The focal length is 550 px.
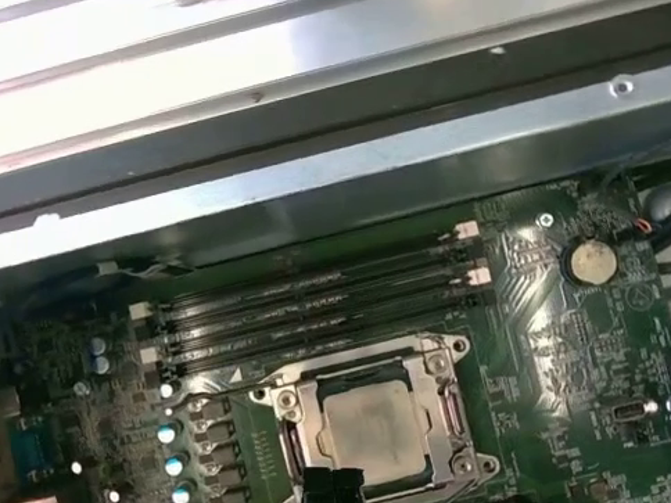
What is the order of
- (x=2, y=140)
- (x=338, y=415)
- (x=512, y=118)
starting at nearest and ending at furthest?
1. (x=512, y=118)
2. (x=338, y=415)
3. (x=2, y=140)

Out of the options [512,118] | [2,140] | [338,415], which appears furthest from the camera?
[2,140]

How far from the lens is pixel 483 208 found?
25.9 cm

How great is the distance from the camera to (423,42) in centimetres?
29.2

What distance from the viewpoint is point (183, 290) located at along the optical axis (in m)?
0.252

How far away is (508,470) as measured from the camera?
248mm

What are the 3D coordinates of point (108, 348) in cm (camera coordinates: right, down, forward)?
(-10.6, 4.5, 24.9)

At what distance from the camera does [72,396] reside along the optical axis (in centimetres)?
24.7

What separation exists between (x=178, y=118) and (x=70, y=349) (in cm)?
12.9

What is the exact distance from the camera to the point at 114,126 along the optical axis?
285 millimetres

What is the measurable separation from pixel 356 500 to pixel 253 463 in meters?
0.127

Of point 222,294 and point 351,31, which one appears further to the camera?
point 351,31

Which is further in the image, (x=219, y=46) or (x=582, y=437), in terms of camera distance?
(x=219, y=46)

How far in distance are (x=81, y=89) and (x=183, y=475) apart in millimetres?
204

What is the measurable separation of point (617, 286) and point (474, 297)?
66 mm

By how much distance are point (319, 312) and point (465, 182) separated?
0.086 meters

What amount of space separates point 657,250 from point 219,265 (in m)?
0.206

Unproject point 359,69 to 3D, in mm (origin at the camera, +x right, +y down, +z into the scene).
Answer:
(12, -94, 291)

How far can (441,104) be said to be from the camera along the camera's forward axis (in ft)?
0.360

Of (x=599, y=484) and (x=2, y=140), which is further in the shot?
(x=2, y=140)

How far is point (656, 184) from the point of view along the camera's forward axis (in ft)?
0.904

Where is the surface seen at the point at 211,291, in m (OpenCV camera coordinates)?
(-0.058, 0.019, 0.252)

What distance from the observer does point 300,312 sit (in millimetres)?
251
